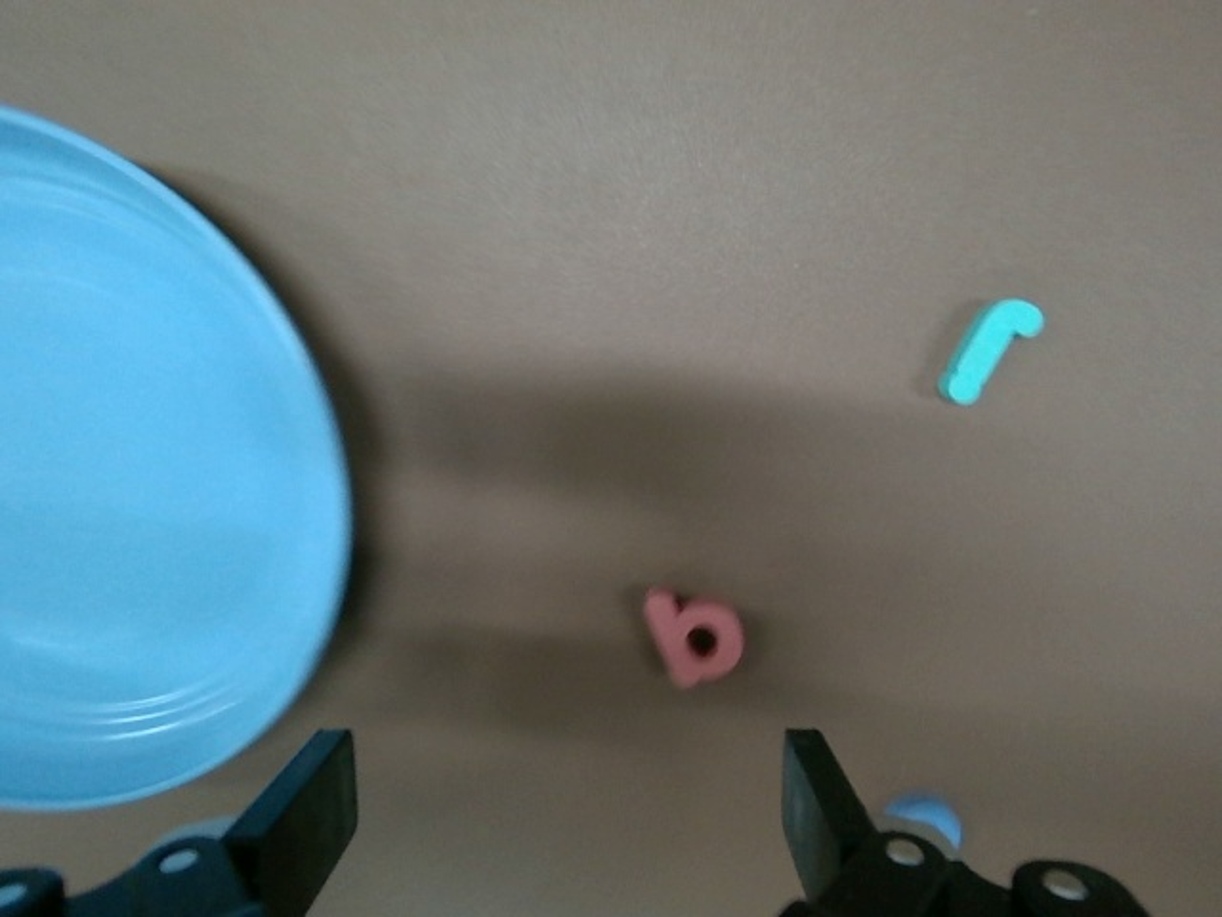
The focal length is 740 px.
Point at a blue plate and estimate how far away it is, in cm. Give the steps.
Location: (176, 520)
Edges: (174, 195), (174, 784)
Size in pixels = 784 - 195 = 589 px
Real size ~ 17.0 cm
Depth = focal length * real size / size in pixels = 740 * 17.0 / 589 = 21.4 cm
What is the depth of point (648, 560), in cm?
23.2
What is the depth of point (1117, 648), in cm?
23.6
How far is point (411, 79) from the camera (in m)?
0.202
